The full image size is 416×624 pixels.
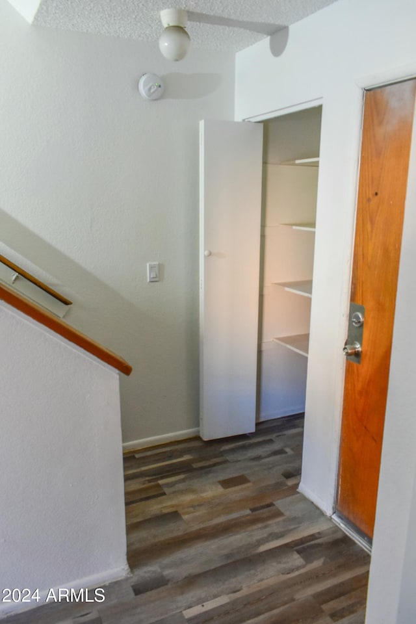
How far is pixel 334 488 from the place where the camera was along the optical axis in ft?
7.46

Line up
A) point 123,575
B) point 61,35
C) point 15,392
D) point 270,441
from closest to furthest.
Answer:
point 15,392 → point 123,575 → point 61,35 → point 270,441

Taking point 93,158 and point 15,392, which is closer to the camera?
point 15,392

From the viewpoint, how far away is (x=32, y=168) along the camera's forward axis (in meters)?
2.37

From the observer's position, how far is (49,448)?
5.52 feet

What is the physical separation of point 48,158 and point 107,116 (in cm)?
39

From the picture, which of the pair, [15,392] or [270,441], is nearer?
[15,392]

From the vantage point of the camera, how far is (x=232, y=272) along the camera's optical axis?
2.80 metres

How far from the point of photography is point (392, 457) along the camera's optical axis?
1.19 meters

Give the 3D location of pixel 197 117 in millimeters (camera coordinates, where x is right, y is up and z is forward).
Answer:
(-58, 1123, 2727)

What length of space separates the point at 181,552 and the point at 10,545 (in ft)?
2.41

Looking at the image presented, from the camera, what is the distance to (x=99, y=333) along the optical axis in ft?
8.87

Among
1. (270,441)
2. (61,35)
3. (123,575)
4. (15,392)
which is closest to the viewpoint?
(15,392)

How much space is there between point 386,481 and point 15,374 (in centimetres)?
118

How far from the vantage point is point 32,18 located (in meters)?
2.15

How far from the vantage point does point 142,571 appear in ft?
6.42

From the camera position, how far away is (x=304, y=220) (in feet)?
10.4

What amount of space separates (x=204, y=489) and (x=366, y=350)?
1158mm

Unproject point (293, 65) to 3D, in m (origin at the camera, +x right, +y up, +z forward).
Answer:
(0.41, 1.18, 2.26)

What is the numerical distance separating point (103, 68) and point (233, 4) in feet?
2.57

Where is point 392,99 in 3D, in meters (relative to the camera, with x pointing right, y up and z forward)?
(0.69, 0.80, 1.77)

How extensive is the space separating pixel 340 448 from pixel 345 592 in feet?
1.94

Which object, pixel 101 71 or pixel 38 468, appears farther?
pixel 101 71
